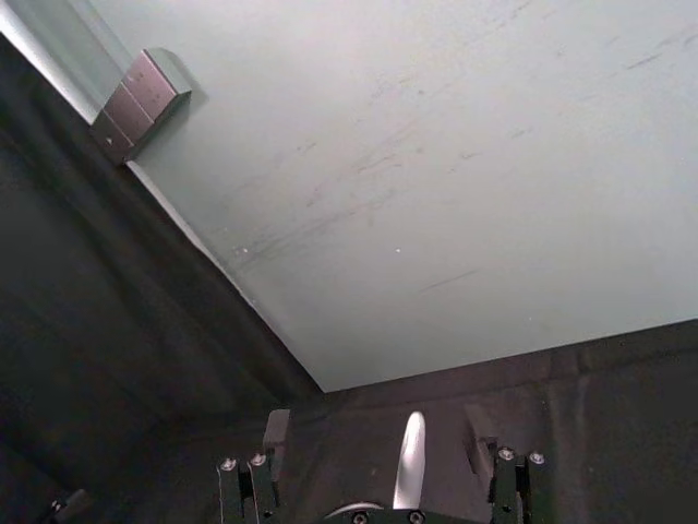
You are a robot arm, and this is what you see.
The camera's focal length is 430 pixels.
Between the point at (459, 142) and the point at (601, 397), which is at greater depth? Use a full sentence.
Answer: For the point at (459, 142) versus the point at (601, 397), the deeper object is the point at (459, 142).
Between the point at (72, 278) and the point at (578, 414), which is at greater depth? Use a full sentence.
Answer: For the point at (72, 278) versus the point at (578, 414), the deeper object is the point at (72, 278).
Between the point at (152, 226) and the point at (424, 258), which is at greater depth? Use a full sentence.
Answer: For the point at (152, 226) versus the point at (424, 258), the deeper object is the point at (152, 226).
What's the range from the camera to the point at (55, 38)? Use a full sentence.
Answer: From the viewpoint of this photo, the point at (55, 38) is 32.3 in away.
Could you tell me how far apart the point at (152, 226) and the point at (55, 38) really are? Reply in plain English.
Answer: Straight-line distance, the point at (152, 226) to the point at (55, 38): 15.5 in.
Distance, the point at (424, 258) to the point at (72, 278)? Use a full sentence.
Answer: Between the point at (424, 258) and the point at (72, 278), the distance is 27.6 in.
